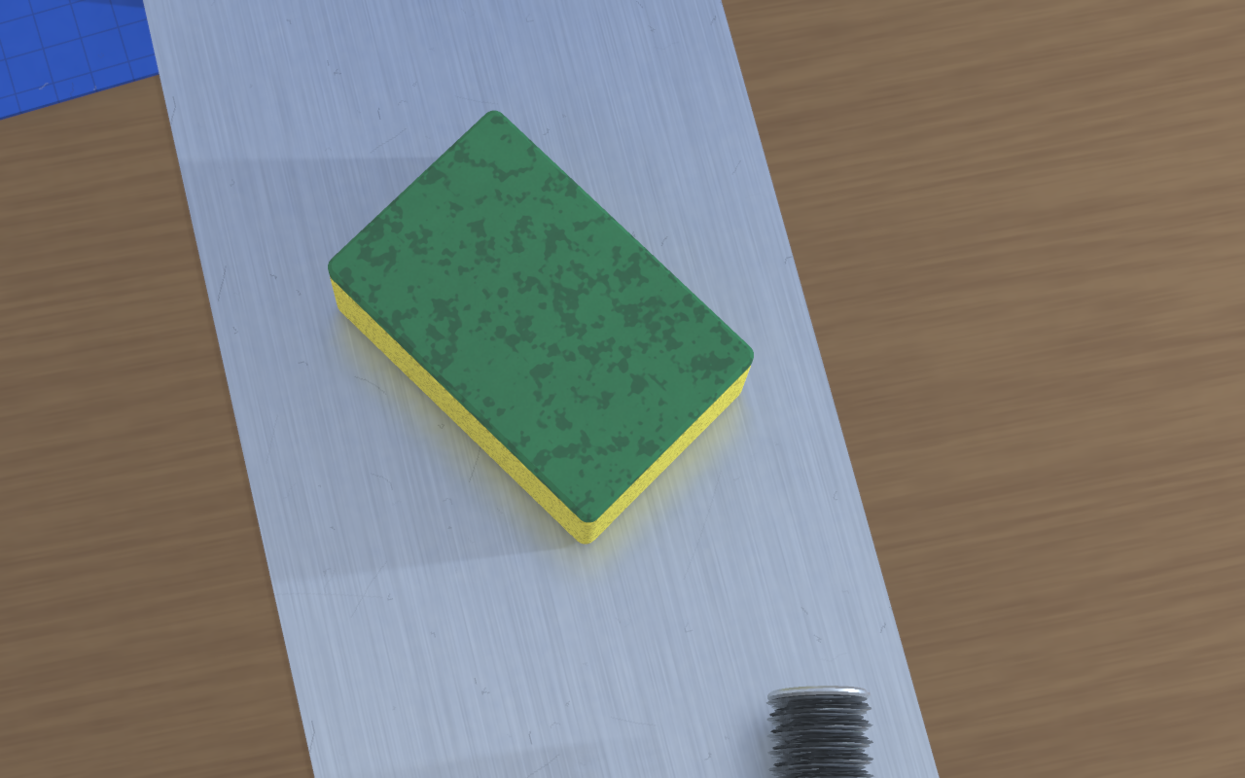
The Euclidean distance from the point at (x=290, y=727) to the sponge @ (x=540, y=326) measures 0.304 meters.
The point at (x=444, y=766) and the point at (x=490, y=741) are 0.013 meters apart.
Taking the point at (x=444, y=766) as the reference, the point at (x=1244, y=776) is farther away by 0.257 meters.
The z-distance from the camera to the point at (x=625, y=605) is 0.627 meters.
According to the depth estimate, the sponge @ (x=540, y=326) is 0.607 meters from the camera.
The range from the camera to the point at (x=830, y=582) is 0.630 meters.
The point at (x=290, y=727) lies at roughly 0.861 meters from the camera.
